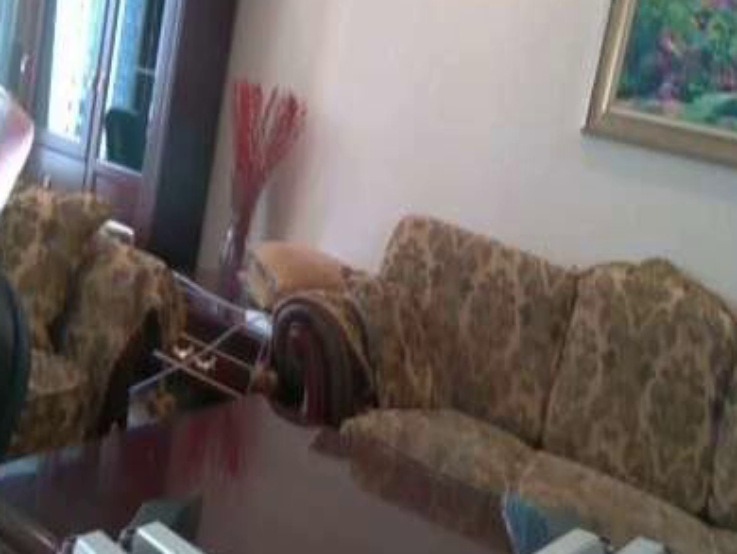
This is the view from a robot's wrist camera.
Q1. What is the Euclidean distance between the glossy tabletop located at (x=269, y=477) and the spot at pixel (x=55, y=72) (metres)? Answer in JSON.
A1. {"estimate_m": 2.76}

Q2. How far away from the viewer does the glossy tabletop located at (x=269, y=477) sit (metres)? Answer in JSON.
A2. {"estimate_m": 1.15}

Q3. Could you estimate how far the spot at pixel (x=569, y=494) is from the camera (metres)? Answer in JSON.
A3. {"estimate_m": 1.78}

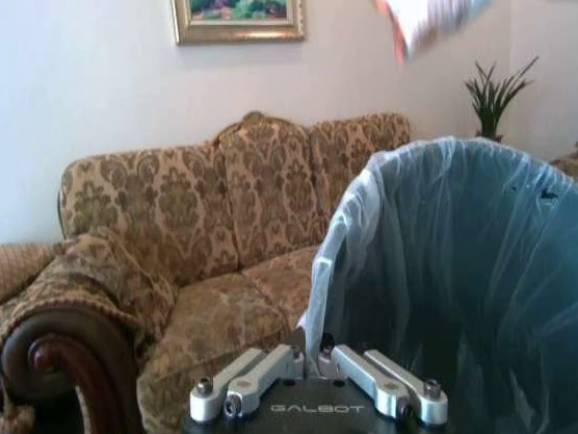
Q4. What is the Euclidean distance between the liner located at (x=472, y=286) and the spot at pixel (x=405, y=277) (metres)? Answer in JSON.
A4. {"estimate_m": 0.06}

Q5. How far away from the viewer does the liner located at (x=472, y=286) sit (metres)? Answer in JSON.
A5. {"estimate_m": 0.28}

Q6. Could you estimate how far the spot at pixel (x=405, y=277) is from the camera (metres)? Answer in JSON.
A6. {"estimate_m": 0.28}

